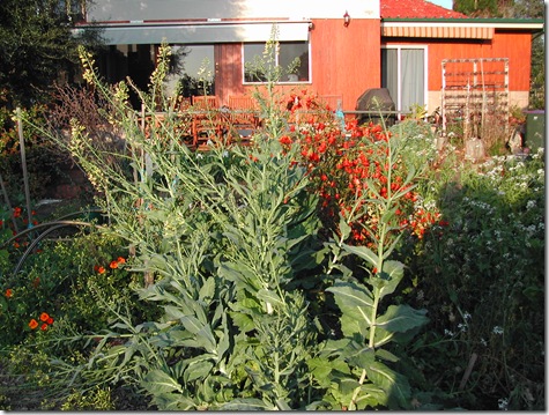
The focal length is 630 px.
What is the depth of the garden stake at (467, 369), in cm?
325.0
